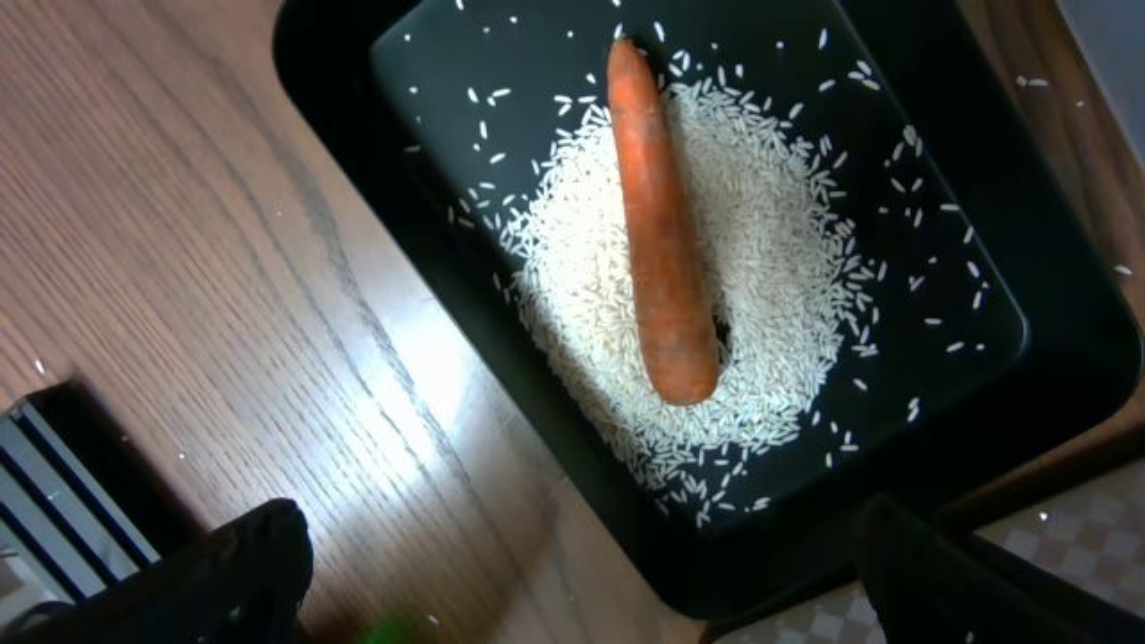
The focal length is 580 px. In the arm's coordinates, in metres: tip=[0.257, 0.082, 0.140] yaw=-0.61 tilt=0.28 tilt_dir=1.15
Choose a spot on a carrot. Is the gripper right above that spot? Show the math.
Carrot: pixel (673, 310)
Going straight down, the gripper lands at: (593, 340)
Offset right in the picture ≈ 0.030 m
Offset up in the picture ≈ 0.017 m
Picture right, in the arm's axes = (cos(yaw), sin(yaw)) = (cos(-0.61), sin(-0.61)) = (0.820, -0.573)
Picture up, in the arm's axes = (-sin(yaw), cos(yaw)) = (0.573, 0.820)
Move = offset right × picture right + offset up × picture up = 0.030 × (0.820, -0.573) + 0.017 × (0.573, 0.820) = (0.034, -0.003) m
New position = tip + move = (0.257, 0.082) + (0.034, -0.003) = (0.291, 0.079) m
Distance to move = √(0.034² + (-0.003)²) = 0.034 m
Lined up (within 0.02 m)? 0.034 ≥ 0.02, so no
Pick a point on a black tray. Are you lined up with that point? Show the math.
Black tray: pixel (1056, 330)
Going straight down, the gripper lands at: (593, 340)
Offset right in the picture ≈ 0.173 m
Offset up in the picture ≈ 0.010 m
Picture right, in the arm's axes = (cos(yaw), sin(yaw)) = (cos(-0.61), sin(-0.61)) = (0.820, -0.573)
Picture up, in the arm's axes = (-sin(yaw), cos(yaw)) = (0.573, 0.820)
Move = offset right × picture right + offset up × picture up = 0.173 × (0.820, -0.573) + 0.010 × (0.573, 0.820) = (0.148, -0.091) m
New position = tip + move = (0.257, 0.082) + (0.148, -0.091) = (0.405, -0.009) m
Distance to move = √(0.148² + (-0.091)²) = 0.174 m
Lined up (within 0.02 m)? 0.174 ≥ 0.02, so no
